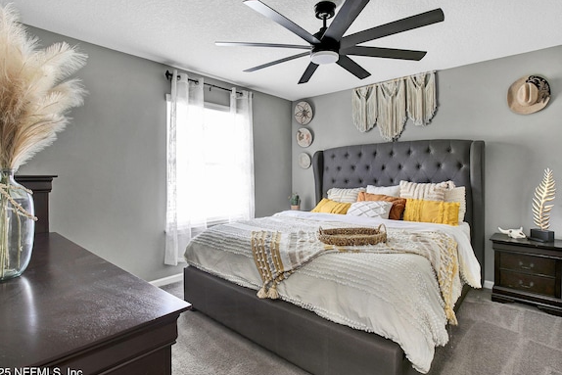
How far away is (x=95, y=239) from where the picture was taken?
2960 millimetres

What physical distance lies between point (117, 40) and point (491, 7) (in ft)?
10.5

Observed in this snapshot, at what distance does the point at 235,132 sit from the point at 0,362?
3760 millimetres

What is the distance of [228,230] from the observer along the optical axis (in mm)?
2589

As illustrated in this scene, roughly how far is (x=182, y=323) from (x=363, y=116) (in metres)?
3.34

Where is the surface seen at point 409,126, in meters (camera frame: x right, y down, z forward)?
(1.67, -0.79, 3.78)

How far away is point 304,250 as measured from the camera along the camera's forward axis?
193cm

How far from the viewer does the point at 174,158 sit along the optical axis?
11.2 ft

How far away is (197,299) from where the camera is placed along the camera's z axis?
102 inches

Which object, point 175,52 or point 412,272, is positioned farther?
point 175,52

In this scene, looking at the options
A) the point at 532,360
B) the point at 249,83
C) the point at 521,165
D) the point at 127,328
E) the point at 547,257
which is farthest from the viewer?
the point at 249,83

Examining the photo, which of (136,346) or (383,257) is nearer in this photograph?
(136,346)

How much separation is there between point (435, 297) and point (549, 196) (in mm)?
2029

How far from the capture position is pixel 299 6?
2.21 meters

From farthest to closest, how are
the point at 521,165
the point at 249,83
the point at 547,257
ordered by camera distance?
the point at 249,83, the point at 521,165, the point at 547,257

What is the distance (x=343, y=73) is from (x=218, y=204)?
232 cm

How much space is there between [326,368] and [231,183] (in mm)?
2786

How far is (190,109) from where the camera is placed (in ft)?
11.8

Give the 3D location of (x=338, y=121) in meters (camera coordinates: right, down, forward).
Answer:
(0.87, -1.00, 4.46)

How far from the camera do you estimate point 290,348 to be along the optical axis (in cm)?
189

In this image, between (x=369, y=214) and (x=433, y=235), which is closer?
(x=433, y=235)

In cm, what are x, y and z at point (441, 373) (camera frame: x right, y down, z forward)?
(99, 115, 181)

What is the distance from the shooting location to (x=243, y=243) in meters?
2.28
